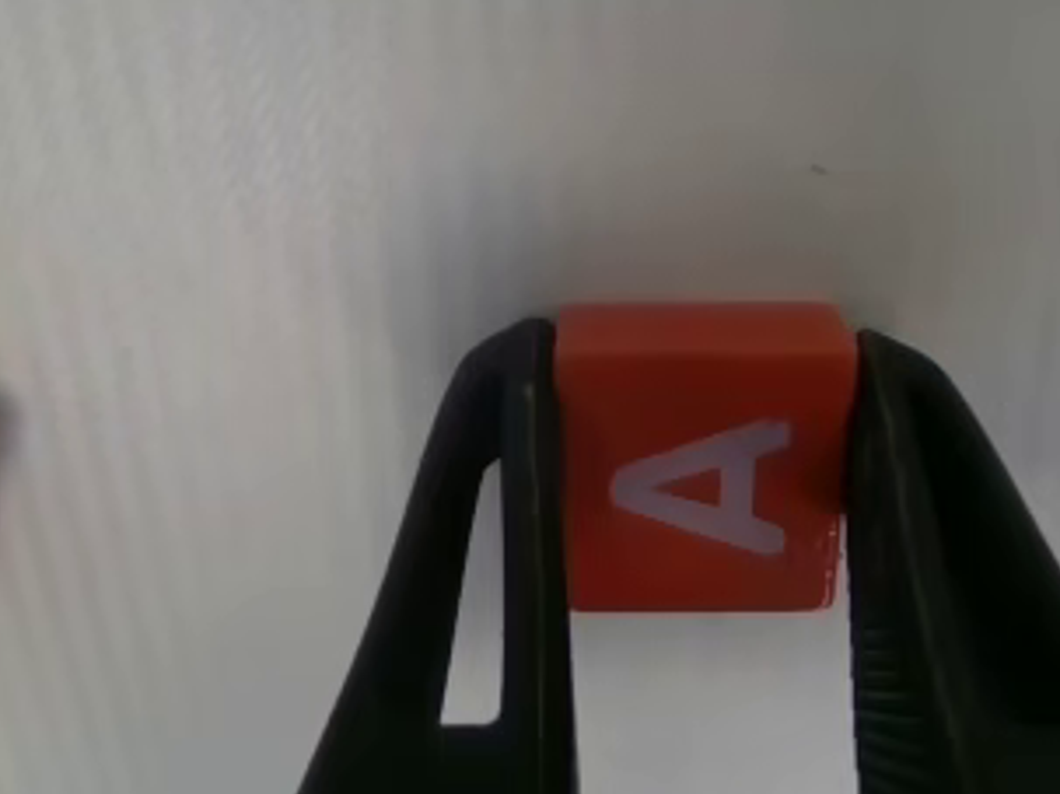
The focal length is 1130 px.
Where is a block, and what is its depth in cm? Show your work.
Location: (704, 452)
Endpoints: (704, 306), (704, 610)
Size in pixels = 610 - 306 = 304 px
True size ≈ 3.2 cm
Depth = focal length · true size / size in pixels = 1130 · 3.2 / 304 = 11.9 cm
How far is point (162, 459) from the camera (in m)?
0.129
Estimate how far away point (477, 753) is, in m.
0.078
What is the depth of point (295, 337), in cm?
12.3
